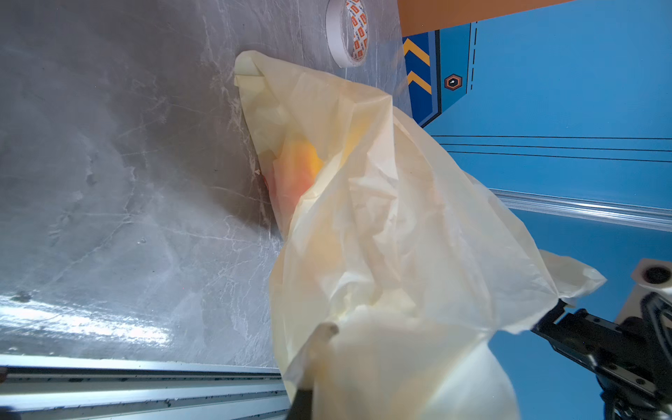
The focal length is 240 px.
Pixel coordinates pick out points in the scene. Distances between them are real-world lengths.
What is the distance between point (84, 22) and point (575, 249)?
44.62 inches

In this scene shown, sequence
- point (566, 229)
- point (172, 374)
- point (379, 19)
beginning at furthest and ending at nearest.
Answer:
1. point (566, 229)
2. point (379, 19)
3. point (172, 374)

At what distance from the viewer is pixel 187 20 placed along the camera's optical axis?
0.642 feet

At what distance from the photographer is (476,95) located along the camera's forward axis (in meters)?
0.645

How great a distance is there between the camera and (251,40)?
0.246 metres

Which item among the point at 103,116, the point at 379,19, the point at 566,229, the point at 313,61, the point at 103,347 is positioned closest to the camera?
the point at 103,116

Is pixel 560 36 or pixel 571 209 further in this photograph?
pixel 571 209

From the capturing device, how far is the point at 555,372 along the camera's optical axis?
2.081 ft

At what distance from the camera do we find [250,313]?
1.008 feet

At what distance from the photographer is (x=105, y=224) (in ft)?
0.571

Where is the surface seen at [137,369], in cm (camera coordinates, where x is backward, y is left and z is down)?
(-21.0, 16.9, 13.7)

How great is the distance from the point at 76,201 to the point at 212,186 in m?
0.096

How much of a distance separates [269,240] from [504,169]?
0.855 metres

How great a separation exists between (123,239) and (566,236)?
110.7cm

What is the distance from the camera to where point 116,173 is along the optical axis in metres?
0.174

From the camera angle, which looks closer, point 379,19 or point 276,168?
point 276,168

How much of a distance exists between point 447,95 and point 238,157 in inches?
26.03

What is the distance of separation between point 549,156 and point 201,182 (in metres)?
0.920

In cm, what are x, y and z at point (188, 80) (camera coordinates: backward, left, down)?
(-20.3, 12.0, -10.1)

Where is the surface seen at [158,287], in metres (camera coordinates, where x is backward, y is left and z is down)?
(-0.211, 0.151, 0.068)

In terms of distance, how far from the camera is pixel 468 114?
70.0 centimetres

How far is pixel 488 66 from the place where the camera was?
57.7cm

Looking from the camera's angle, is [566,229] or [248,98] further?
[566,229]
